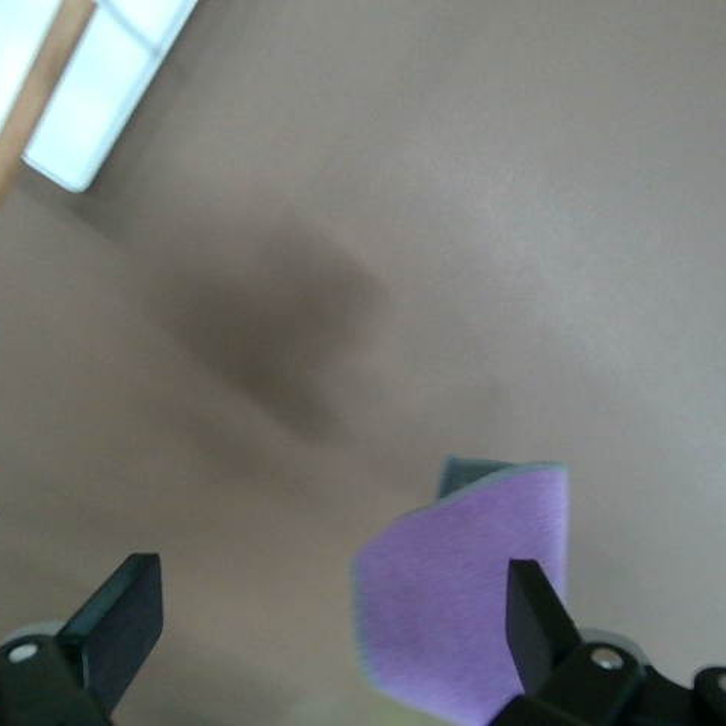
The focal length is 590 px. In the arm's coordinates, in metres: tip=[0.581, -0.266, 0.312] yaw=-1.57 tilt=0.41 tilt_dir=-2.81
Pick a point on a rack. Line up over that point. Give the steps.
Rack: at (112, 91)
Spot straight below the gripper: (298, 265)
Offset right in the picture ≈ -0.108 m
Offset up in the picture ≈ 0.123 m
Picture right, in the arm's axes = (cos(yaw), sin(yaw)) = (cos(-1.57), sin(-1.57)) = (0.001, -1.000)
Picture up, in the arm's axes = (-sin(yaw), cos(yaw)) = (1.000, 0.001)
Move = offset right × picture right + offset up × picture up = -0.108 × (0.001, -1.000) + 0.123 × (1.000, 0.001) = (0.123, 0.108) m
Goal = tip + move = (0.581, -0.266) + (0.123, 0.108) = (0.704, -0.158) m
Distance to move = √(0.123² + 0.108²) = 0.164 m
Lined up before the move (within 0.02 m)? 0.164 ≥ 0.02, so no
